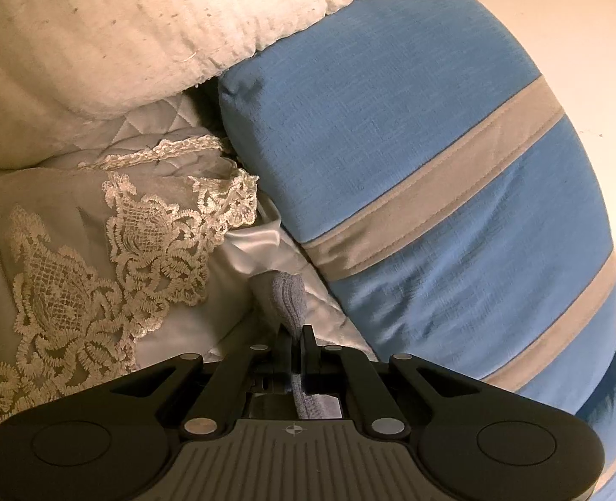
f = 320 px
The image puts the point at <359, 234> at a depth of 26 cm.
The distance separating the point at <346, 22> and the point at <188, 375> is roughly 27 cm.
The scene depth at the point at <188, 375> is 8 cm.
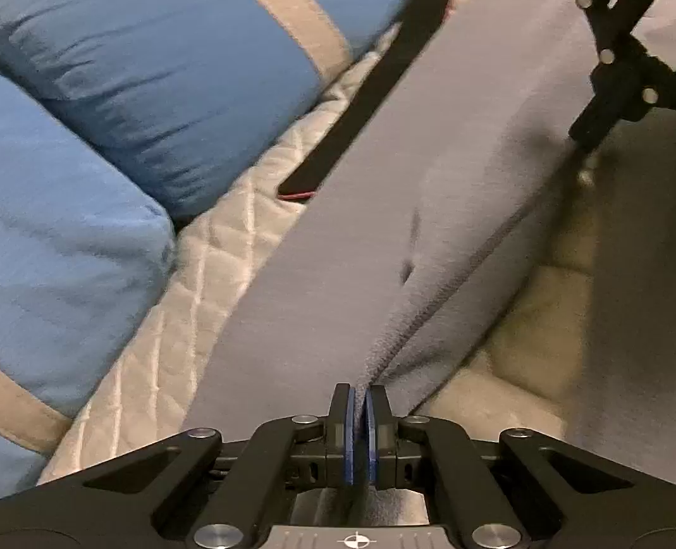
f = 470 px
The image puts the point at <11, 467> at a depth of 28 cm.
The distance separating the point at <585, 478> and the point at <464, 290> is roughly 12 cm.
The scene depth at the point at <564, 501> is 6 cm.
